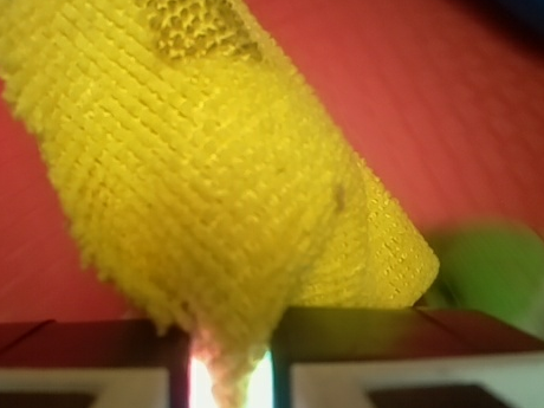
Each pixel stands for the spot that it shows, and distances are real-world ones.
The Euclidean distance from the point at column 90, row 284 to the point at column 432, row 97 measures 13.7cm.
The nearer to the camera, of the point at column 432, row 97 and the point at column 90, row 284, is the point at column 90, row 284.
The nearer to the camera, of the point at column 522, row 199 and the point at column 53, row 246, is the point at column 53, row 246.
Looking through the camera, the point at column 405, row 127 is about 14.3cm away.
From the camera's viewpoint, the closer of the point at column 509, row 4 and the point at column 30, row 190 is the point at column 30, row 190.
